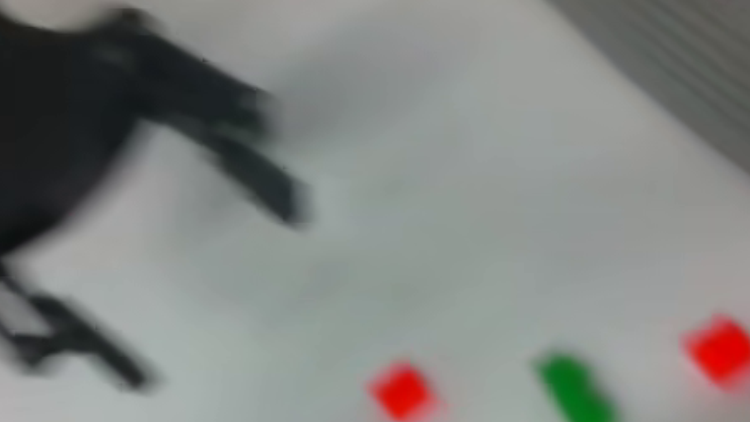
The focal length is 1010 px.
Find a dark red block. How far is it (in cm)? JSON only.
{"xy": [725, 352], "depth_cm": 31.2}
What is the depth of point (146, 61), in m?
0.28
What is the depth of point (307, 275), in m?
0.40
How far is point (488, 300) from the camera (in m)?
0.36
